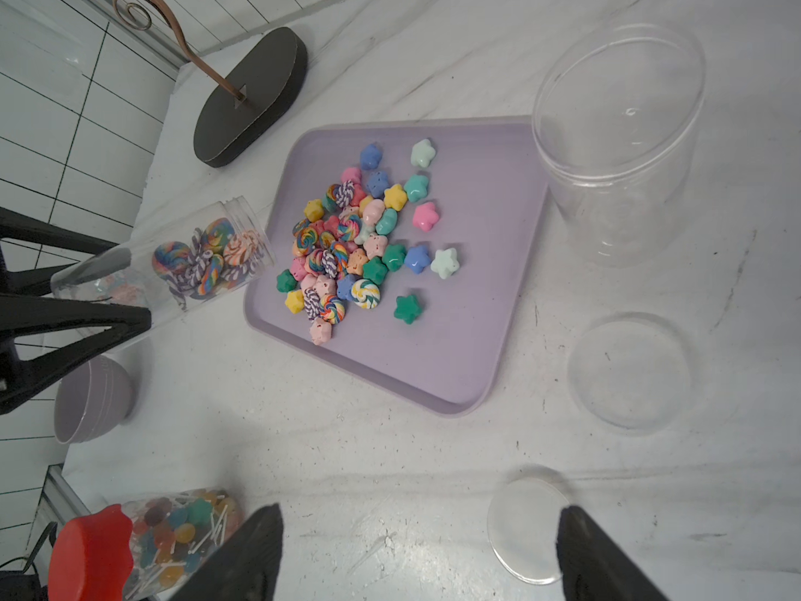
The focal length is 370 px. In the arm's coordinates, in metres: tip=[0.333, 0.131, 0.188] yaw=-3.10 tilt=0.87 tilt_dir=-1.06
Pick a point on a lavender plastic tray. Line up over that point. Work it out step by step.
Lavender plastic tray: at (430, 361)
Spot straight below the gripper: (544, 469)
Gap right in the image ≈ -0.083 m
Gap up in the image ≈ 0.074 m
Image right, in the arm's axes = (cos(yaw), sin(yaw)) = (cos(-3.10), sin(-3.10)) = (-0.999, -0.042)
Image up, in the arm's axes = (-sin(yaw), cos(yaw)) = (0.042, -0.999)
Move = gap right · image right + gap up · image up = -0.083 · (-0.999, -0.042) + 0.074 · (0.042, -0.999) = (0.086, -0.070) m
Target = tip + move = (0.333, 0.131) + (0.086, -0.070) = (0.419, 0.061) m
Distance to move = √(0.086² + (-0.070)²) = 0.111 m
Lined up before the move (within 0.02 m)? 0.111 ≥ 0.02, so no
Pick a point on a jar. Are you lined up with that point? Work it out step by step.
Jar: at (132, 550)
Spot straight below the gripper: (544, 469)
Gap right in the image ≈ -0.306 m
Gap up in the image ≈ -0.065 m
Image right, in the arm's axes = (cos(yaw), sin(yaw)) = (cos(-3.10), sin(-3.10)) = (-0.999, -0.042)
Image up, in the arm's axes = (-sin(yaw), cos(yaw)) = (0.042, -0.999)
Move = gap right · image right + gap up · image up = -0.306 · (-0.999, -0.042) + (-0.065) · (0.042, -0.999) = (0.303, 0.078) m
Target = tip + move = (0.333, 0.131) + (0.303, 0.078) = (0.636, 0.209) m
Distance to move = √(0.303² + 0.078²) = 0.313 m
Lined up (within 0.02 m)? 0.313 ≥ 0.02, so no
